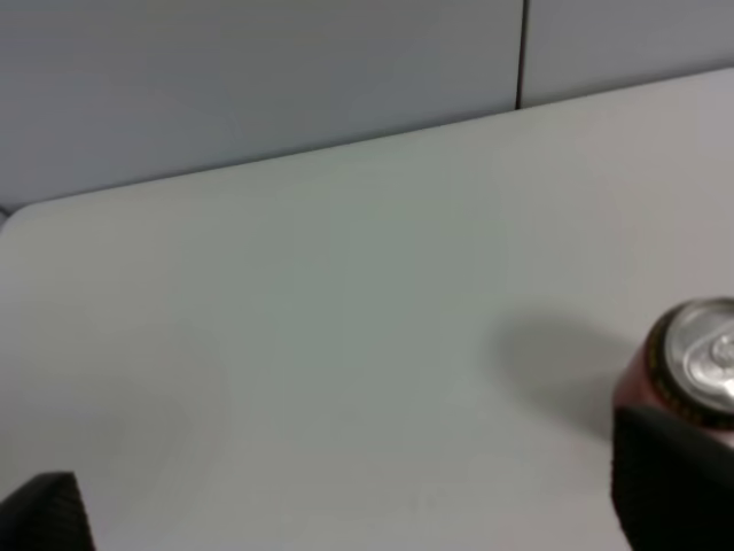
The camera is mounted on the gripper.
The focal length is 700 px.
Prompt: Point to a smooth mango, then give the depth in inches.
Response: I don't see any smooth mango in this image.

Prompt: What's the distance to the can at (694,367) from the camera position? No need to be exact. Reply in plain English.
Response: 12 inches from the camera.

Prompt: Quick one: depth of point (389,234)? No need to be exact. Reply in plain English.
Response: Its depth is about 20 inches.

